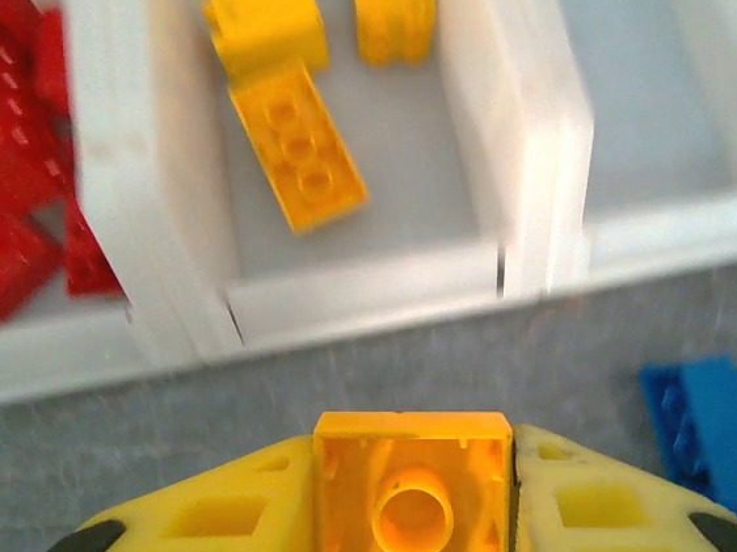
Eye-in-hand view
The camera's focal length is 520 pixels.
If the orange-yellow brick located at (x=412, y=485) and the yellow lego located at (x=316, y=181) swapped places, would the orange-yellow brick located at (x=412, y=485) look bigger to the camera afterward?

no

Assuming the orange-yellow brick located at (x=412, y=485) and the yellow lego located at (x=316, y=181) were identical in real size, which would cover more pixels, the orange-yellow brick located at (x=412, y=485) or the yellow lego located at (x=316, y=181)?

the orange-yellow brick

